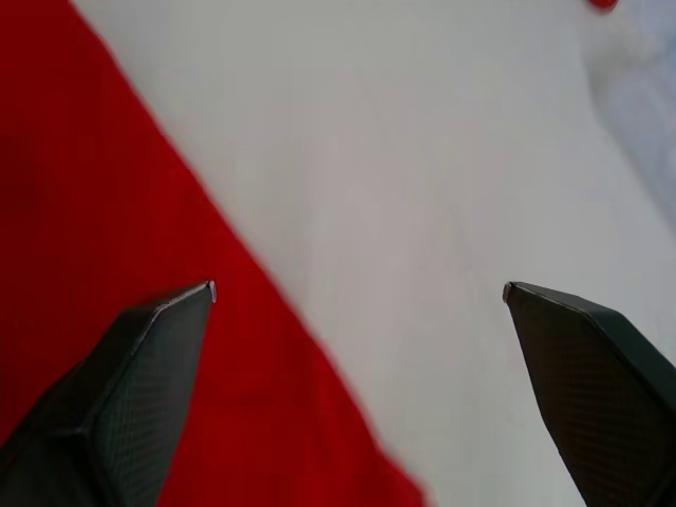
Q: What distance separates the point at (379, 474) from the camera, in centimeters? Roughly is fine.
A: ~16 centimeters
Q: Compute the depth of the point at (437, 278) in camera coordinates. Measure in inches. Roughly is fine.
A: ~8 inches
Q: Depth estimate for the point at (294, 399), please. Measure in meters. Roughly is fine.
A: ~0.15 meters
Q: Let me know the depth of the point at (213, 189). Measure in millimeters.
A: ~164 millimeters
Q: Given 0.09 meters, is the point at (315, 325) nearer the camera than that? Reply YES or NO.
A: NO
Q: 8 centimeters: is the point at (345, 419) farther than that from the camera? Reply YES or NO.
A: YES
